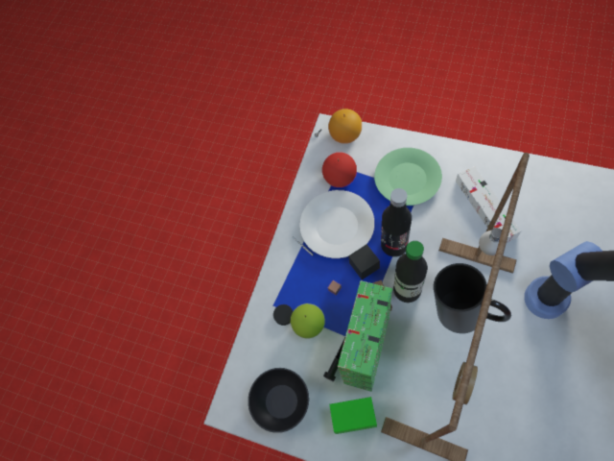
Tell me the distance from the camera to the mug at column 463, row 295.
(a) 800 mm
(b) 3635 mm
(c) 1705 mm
(a)
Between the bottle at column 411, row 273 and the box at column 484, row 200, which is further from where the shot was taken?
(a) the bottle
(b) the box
(b)
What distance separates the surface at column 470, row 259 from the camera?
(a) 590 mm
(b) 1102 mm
(b)
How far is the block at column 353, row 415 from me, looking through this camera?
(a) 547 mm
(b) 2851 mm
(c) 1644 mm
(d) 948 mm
(d)
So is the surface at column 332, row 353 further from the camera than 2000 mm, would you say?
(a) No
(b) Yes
(a)
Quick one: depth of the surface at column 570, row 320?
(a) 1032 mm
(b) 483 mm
(a)
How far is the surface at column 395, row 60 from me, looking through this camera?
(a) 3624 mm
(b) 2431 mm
(b)
